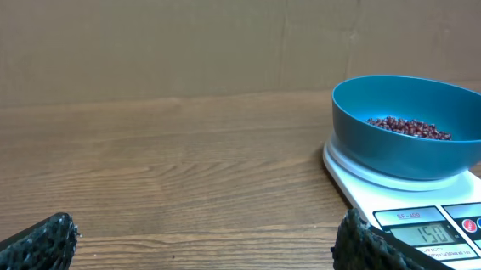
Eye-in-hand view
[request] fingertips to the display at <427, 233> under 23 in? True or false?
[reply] true
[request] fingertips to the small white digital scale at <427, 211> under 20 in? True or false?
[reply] true
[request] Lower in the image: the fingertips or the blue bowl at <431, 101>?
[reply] the fingertips
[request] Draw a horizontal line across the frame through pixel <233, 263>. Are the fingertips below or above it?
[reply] above
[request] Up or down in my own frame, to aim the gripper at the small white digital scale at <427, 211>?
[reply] down
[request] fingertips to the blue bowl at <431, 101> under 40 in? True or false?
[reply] true
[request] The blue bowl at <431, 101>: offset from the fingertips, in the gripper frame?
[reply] right by 11.4 in, down by 1.9 in, forward by 10.6 in
